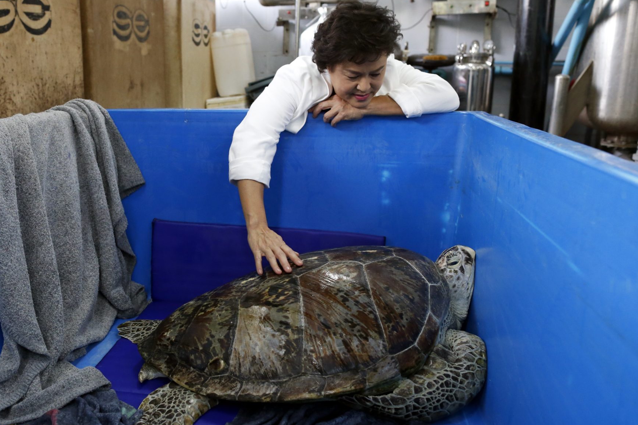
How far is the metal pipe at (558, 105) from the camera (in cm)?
243.8
